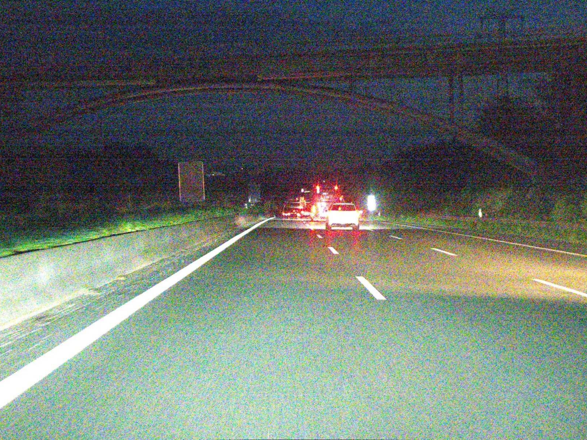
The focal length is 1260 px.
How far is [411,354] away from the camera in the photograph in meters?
12.6

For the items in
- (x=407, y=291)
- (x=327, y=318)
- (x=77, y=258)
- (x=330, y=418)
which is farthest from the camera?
(x=407, y=291)

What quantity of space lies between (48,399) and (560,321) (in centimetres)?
863

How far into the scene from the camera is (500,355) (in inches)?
495

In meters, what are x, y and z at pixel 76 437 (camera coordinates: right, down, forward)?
(-1.40, 1.40, 8.12)

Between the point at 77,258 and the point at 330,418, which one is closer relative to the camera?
the point at 330,418

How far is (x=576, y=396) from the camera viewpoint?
9882 mm

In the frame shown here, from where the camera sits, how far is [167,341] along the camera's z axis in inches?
531

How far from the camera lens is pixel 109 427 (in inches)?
335

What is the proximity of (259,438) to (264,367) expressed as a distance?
3.40 meters

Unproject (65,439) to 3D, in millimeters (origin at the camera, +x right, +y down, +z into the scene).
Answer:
(-1447, 1380, 7976)

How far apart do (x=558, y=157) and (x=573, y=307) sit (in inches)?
2354

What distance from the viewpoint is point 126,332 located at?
14404 mm

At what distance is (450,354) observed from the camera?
498 inches

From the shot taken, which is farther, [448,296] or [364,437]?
[448,296]

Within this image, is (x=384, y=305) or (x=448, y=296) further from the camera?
(x=448, y=296)

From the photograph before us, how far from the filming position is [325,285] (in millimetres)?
22615

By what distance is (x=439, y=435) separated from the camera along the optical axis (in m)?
8.20

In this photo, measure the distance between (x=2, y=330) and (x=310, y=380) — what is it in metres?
4.67

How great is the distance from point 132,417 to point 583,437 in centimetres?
308

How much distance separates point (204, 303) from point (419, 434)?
34.6 ft

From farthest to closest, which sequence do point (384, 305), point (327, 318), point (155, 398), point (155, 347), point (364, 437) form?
point (384, 305) > point (327, 318) > point (155, 347) > point (155, 398) > point (364, 437)

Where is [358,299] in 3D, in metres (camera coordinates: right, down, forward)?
(1.01, 1.22, 19.43)
